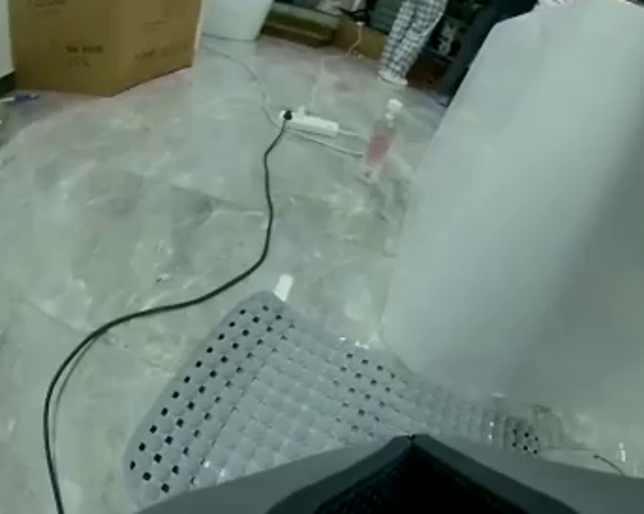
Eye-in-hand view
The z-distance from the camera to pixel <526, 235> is 28.3 cm.
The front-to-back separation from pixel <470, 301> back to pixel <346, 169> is 55.4 cm.
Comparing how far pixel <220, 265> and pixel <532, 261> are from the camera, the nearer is pixel <532, 261>.
